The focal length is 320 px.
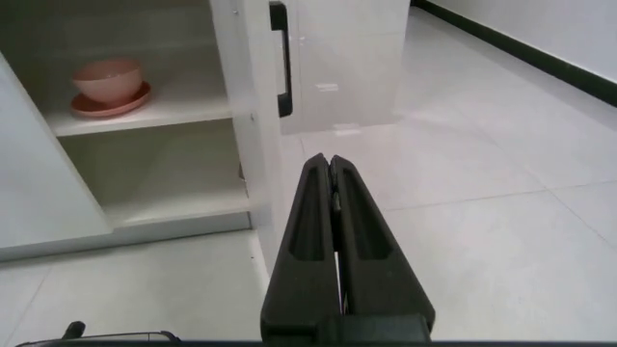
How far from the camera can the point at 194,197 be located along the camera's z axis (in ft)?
2.688

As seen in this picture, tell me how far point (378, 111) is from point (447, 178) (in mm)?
467

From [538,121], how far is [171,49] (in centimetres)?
140.6

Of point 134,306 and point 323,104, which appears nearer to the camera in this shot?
point 134,306

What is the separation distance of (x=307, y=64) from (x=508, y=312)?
100.2 centimetres

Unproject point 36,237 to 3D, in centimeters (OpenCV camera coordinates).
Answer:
(-71.4, 17.0, 82.2)

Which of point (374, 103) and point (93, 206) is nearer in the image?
point (93, 206)

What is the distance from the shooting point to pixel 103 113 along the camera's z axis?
66.9 centimetres

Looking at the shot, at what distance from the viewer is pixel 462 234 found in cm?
88.6

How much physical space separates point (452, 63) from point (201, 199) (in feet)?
5.137

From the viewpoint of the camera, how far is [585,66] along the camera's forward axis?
1.466 metres

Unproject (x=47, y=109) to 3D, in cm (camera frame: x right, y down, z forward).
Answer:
(-59.6, -14.7, 71.6)

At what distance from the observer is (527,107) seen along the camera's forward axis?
136.7 cm

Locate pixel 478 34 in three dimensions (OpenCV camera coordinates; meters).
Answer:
(1.111, -0.899, 2.011)

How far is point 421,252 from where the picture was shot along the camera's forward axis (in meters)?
0.847

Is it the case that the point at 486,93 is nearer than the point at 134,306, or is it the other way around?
the point at 134,306

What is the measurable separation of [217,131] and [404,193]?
629mm

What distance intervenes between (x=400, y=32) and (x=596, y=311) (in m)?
1.023

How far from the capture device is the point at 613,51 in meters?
1.347

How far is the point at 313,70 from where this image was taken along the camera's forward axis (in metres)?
1.223

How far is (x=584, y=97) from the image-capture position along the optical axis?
1.405m
